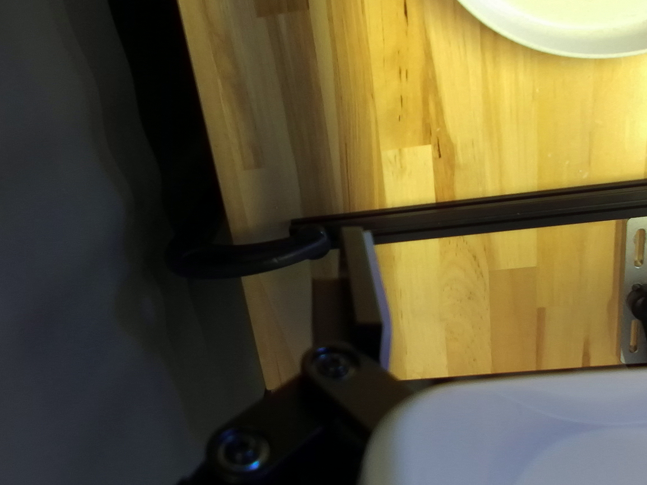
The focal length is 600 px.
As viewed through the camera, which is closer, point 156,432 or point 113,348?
point 113,348

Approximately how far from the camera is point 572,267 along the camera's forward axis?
0.45 metres

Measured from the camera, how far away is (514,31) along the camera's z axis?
374 millimetres

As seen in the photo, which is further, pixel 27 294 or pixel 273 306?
pixel 273 306

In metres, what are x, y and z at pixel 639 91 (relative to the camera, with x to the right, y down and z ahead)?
(0.204, -0.097, 0.400)

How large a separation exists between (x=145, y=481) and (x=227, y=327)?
223 millimetres

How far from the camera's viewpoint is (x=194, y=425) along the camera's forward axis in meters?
0.59

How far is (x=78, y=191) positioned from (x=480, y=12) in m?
0.30

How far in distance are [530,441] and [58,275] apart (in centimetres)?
39.5

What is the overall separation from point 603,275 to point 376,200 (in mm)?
178

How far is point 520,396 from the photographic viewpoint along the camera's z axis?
0.08m

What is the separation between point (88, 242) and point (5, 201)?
88mm

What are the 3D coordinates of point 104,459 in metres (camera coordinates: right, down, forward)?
(-0.165, 0.163, 0.438)

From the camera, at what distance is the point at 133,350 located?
19.40 inches

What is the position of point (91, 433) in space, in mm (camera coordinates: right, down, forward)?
(-169, 139, 425)

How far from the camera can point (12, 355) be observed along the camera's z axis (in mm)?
356

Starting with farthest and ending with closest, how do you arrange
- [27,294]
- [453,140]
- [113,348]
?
1. [113,348]
2. [453,140]
3. [27,294]

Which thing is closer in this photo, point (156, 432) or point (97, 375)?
point (97, 375)

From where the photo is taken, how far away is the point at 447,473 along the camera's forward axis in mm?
68

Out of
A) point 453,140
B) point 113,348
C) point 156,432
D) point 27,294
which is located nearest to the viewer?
point 27,294

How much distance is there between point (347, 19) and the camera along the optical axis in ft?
1.27

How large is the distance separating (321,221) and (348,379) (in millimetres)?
349

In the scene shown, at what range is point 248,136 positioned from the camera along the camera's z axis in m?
0.42
